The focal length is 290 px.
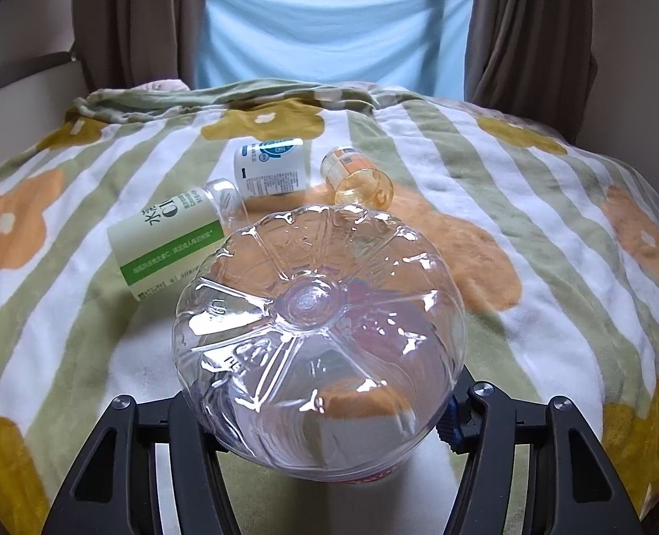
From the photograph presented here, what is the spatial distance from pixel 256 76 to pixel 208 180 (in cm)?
85.9

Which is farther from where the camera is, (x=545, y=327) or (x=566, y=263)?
(x=566, y=263)

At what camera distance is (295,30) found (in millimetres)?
800

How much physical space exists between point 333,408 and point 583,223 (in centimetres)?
45.0

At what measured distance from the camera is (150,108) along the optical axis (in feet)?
1.806

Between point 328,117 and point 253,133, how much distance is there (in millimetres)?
151

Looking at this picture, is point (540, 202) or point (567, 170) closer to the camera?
point (540, 202)

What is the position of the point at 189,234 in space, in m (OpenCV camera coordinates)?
(-0.099, -0.023, 0.185)

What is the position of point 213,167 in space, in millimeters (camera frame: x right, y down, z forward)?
(-168, -141, 370)

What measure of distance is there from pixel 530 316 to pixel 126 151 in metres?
0.631

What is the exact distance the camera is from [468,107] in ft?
2.479

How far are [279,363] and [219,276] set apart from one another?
4.5 centimetres

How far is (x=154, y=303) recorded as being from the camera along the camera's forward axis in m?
0.191

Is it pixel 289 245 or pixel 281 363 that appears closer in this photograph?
pixel 281 363

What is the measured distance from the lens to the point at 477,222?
279 mm

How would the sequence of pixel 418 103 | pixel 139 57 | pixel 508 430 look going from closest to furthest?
pixel 508 430 → pixel 418 103 → pixel 139 57

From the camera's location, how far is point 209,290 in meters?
0.100

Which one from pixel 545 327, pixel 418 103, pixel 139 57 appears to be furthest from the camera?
pixel 139 57

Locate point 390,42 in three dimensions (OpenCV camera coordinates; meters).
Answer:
(0.225, -0.875, 0.843)

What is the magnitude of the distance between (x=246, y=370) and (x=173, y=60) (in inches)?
43.16

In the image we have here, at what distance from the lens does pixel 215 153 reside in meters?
0.400

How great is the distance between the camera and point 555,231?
283 mm

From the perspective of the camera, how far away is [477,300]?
0.661 feet
